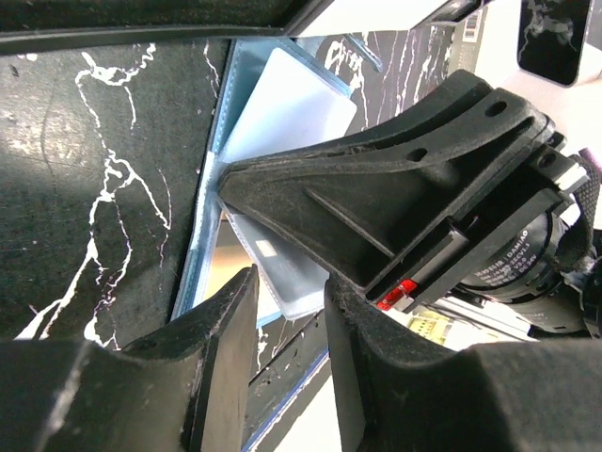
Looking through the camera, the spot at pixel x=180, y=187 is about 14.9 cm away.
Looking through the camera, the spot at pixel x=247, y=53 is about 15.3 cm away.
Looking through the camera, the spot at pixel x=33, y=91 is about 9.6 cm away.
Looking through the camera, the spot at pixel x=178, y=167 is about 14.5 cm away.
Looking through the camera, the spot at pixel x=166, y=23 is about 8.8 cm away.
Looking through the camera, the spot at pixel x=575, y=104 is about 15.1 cm away.
